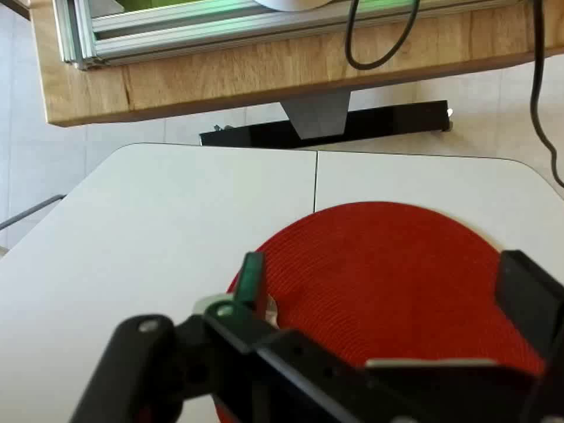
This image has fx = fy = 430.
Distance, pixel (62,332) to pixel (410,392)? Give it in cm.
53.0 cm
Compare the depth of pixel (88,287) and pixel (97,397). Which is farther?
pixel (88,287)
How far does pixel (487,390) lie from the point of view of this shot? Give it in cm.
8.6 cm
Which is further off, pixel (410,392) or pixel (24,217)?
pixel (24,217)
Find the distance between pixel (62,332) and the camera. Give it in cm.
52.0 cm
Please tell me the depth of pixel (446,145) as seen from the camera. Give it in cm.
125.0 cm
